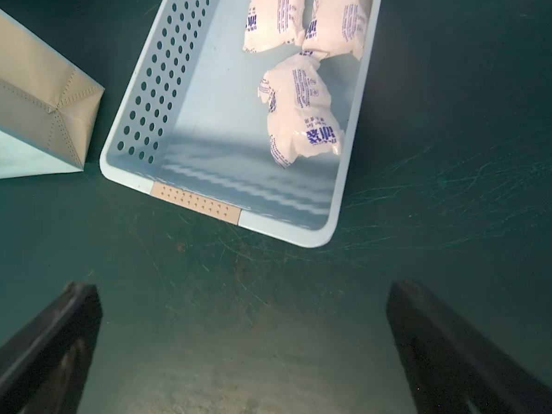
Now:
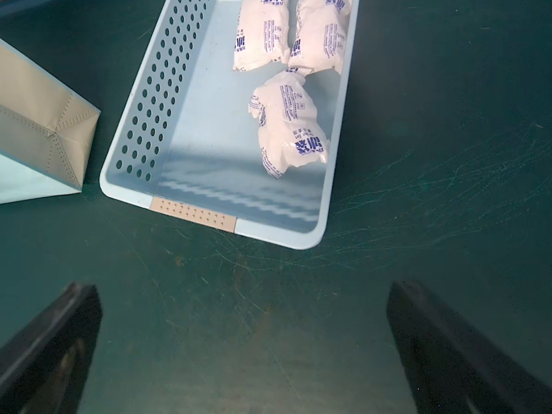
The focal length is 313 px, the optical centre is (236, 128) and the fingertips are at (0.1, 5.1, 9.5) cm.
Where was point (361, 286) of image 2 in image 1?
[368, 285]
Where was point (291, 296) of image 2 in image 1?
[295, 290]
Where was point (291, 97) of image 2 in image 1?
[304, 82]
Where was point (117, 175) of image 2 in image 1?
[118, 157]
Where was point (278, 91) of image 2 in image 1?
[290, 75]
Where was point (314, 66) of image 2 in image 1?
[330, 50]
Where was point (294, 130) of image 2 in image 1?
[306, 118]
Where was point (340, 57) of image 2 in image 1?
[359, 41]
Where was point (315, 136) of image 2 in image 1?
[328, 126]
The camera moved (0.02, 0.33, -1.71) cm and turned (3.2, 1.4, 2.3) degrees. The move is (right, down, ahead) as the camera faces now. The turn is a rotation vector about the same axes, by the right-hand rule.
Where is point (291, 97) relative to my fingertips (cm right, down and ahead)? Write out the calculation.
Match in image 1: (304, 82)
Lens distortion: small
Corrected for the turn = (304, 82) rotated by (-3.2, -1.4, -2.3) degrees = (294, 97)
Disparity in x = 294 - 291 = 3 px, too small to triangulate
Estimated depth ≈ 30.3 cm
Right of the camera ≈ 5.3 cm
Down from the camera ≈ -2.8 cm
Offset = (right, down, depth) - fingertips = (5.3, -2.8, 30.3) - (0.1, 5.1, 9.5) = (5.2, -7.9, 20.8) cm
Would the fingertips close on that exact spot? no
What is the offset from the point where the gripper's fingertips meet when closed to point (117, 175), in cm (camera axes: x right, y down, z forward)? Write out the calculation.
Match in image 1: (118, 157)
Lens distortion: small
Corrected for the turn = (118, 157) rotated by (-3.2, -1.4, -2.3) degrees = (110, 180)
Disparity in x = 110 - 117 = -7 px, too small to triangulate
Estimated depth ≈ 30.9 cm
Right of the camera ≈ -11.8 cm
Down from the camera ≈ 4.3 cm
Offset = (right, down, depth) - fingertips = (-11.8, 4.3, 30.9) - (0.1, 5.1, 9.5) = (-11.9, -0.8, 21.4) cm
Would the fingertips close on that exact spot? no
